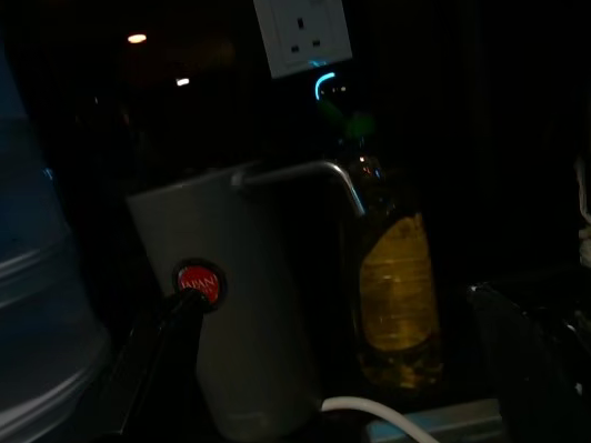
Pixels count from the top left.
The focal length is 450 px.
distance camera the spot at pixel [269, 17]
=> 42.3 centimeters
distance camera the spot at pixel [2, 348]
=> 41.7 centimeters
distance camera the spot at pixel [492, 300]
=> 9.5 centimeters
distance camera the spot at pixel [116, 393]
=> 6.9 centimeters
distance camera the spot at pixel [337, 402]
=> 41.0 centimeters
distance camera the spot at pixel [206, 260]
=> 34.7 centimeters
